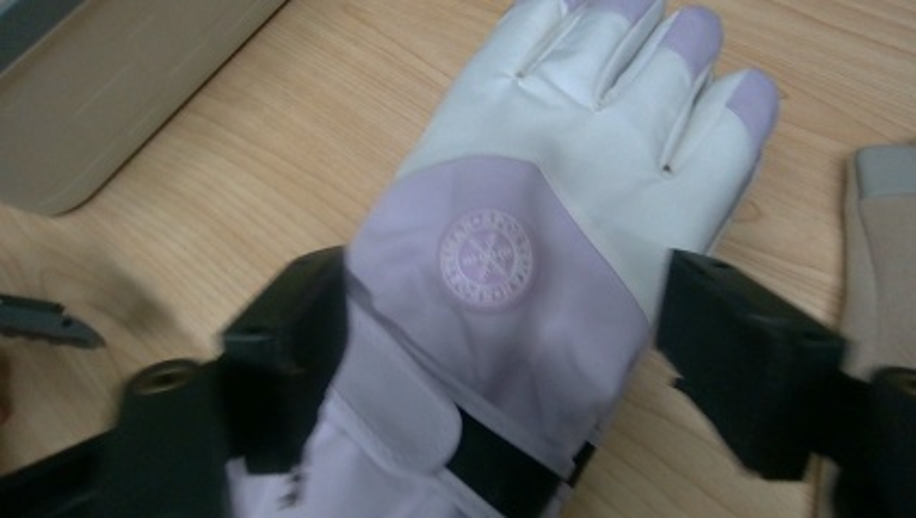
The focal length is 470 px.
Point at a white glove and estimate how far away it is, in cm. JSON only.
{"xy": [577, 169], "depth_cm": 14.5}
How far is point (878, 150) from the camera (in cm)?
18.9
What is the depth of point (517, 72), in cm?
16.2
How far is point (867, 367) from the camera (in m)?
0.17
